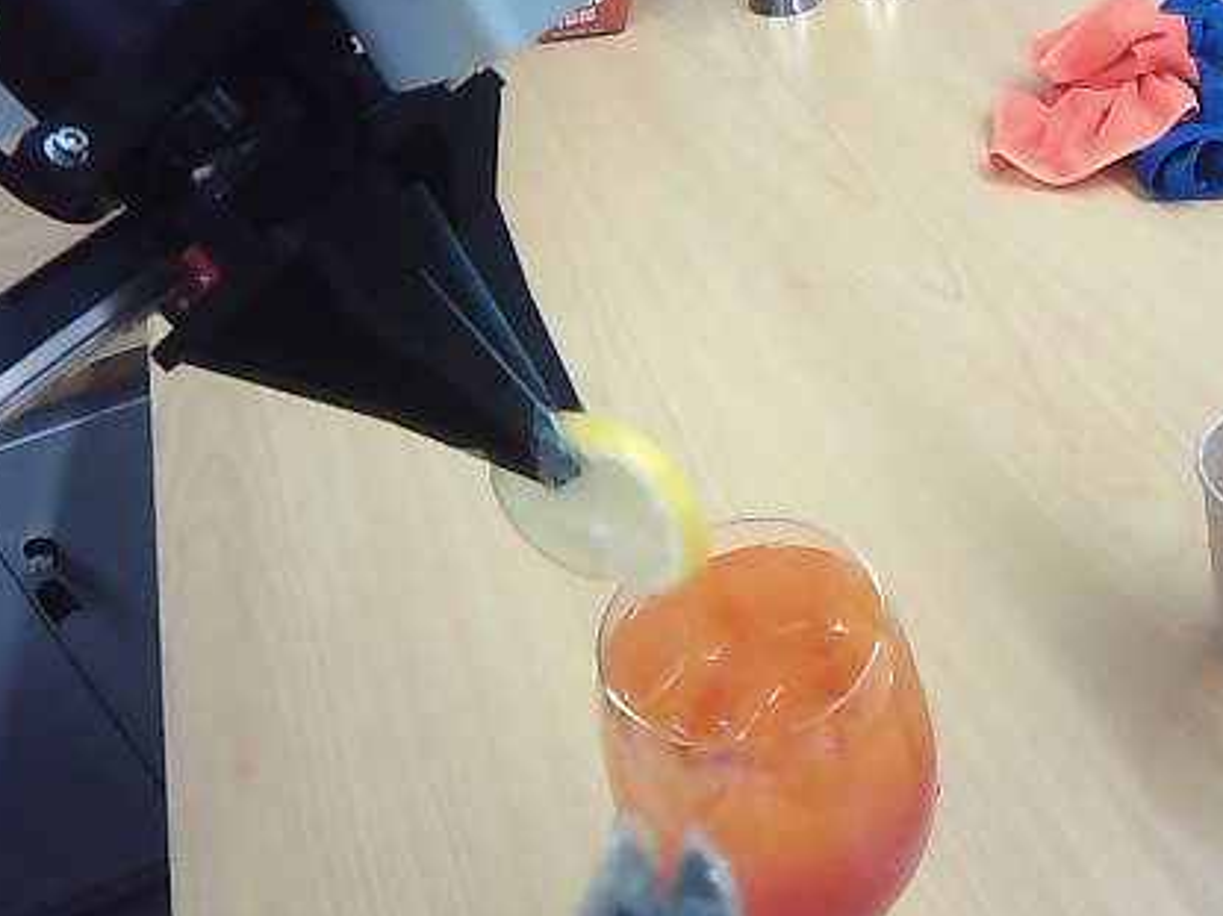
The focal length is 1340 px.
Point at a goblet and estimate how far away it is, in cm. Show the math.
Location: (770, 752)
Edge pixels: (634, 813), (936, 785)
Span in the image = sqrt((936 - 634)^2 + (813 - 785)^2) = 303 px
True span ≈ 6.8 cm
Distance from the camera = focal length * true span / span in the image = 1340 * 6.8 / 303 = 30.1 cm
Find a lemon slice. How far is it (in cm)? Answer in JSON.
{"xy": [608, 508], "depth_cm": 29.6}
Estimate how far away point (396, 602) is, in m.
0.60
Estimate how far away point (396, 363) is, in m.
0.28
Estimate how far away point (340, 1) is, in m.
0.21
